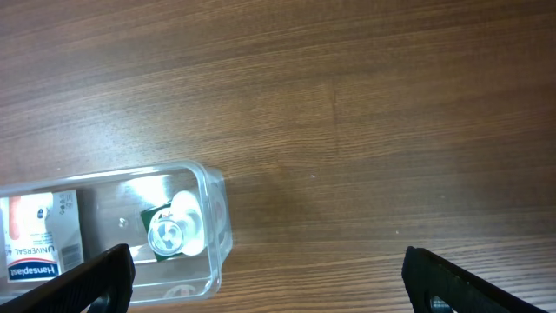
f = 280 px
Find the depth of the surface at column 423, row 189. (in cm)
33.4

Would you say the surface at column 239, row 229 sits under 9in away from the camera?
No

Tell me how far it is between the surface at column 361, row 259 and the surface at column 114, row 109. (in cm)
37.5

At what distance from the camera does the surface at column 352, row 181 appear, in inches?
13.5

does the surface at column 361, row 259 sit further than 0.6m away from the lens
No

